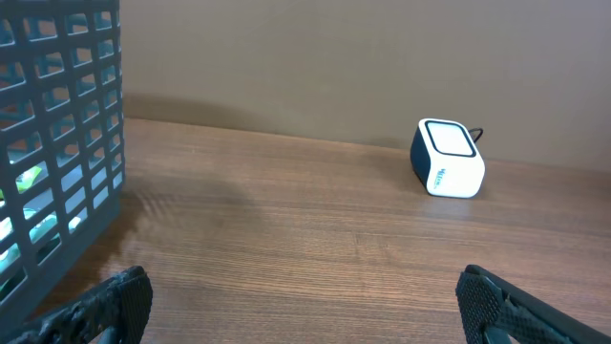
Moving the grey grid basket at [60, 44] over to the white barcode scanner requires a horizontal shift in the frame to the right.
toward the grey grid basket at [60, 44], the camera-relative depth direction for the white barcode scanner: closer
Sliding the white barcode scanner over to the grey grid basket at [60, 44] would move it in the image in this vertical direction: up.
